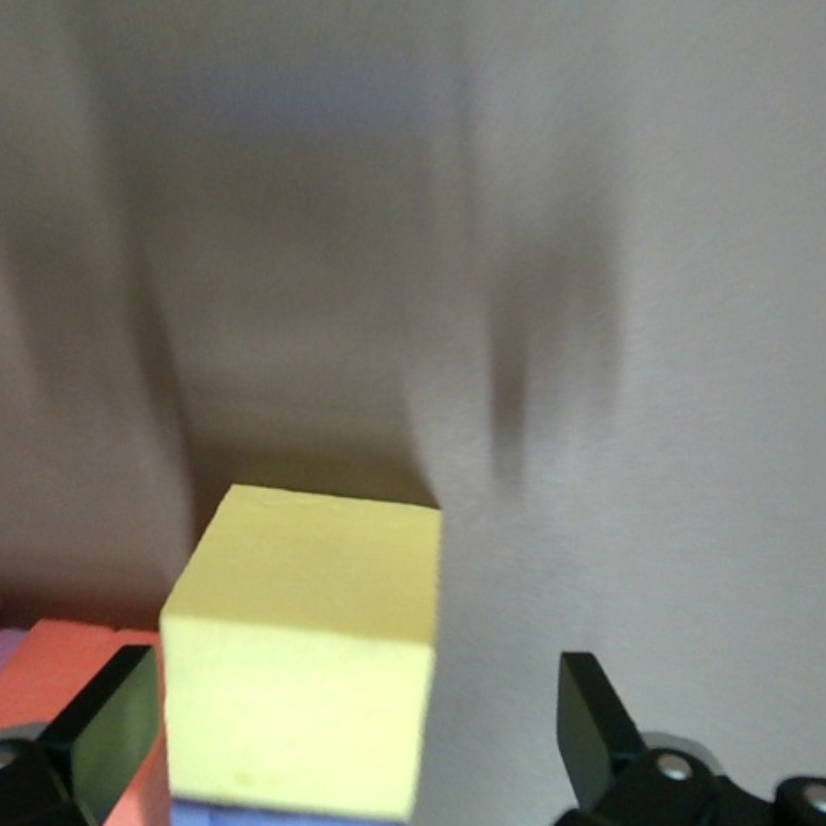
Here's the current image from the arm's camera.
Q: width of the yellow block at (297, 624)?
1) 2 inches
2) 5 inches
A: 1) 2 inches
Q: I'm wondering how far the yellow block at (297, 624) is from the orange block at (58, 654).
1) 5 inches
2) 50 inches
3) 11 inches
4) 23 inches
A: 1) 5 inches
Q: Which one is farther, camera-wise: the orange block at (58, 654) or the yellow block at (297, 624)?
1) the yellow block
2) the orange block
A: 2) the orange block
